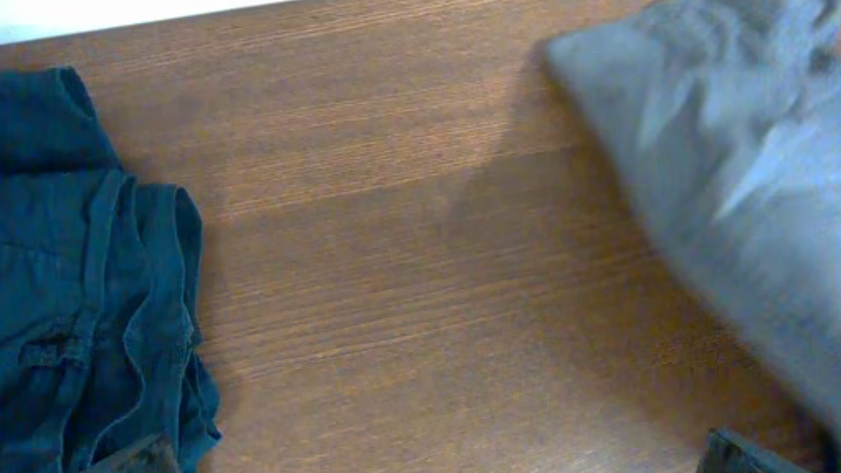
Question: fingertips—the dark blue garment seen at <12, 303> distance (millimeters)?
Answer: 305

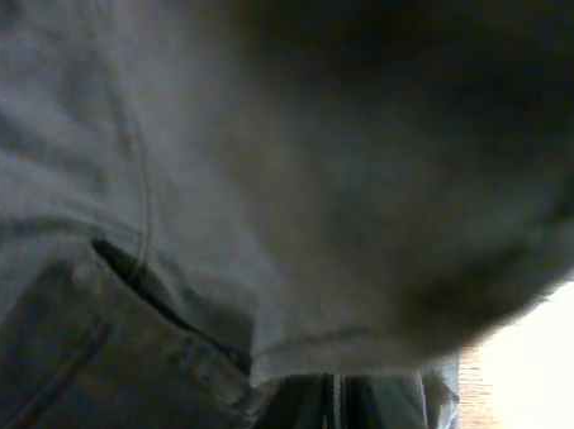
Question: fingertips—the grey cloth seen at <126, 190> distance (millimeters)?
Answer: 82

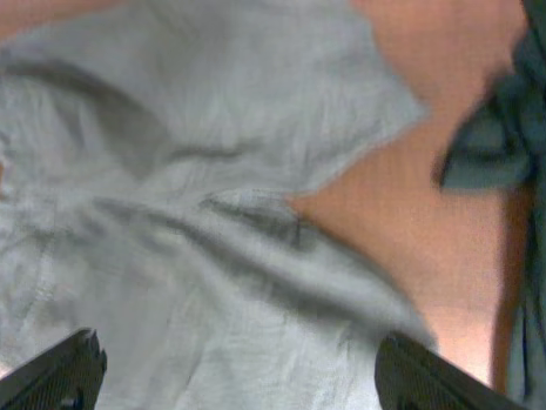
Question: fingertips—the shorts seen at <195, 212> distance (millimeters)?
Answer: 331

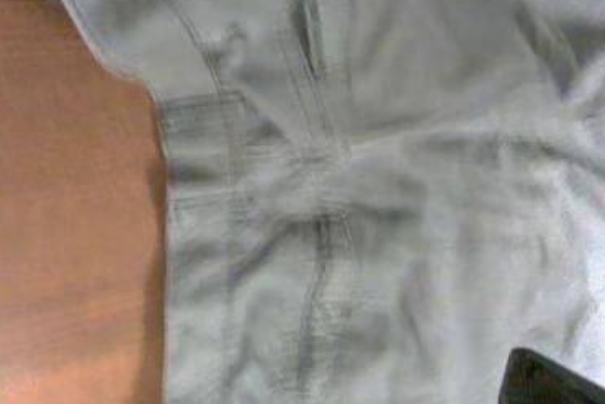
Question: fingertips—the shorts seen at <411, 177> distance (millimeters)?
Answer: 282

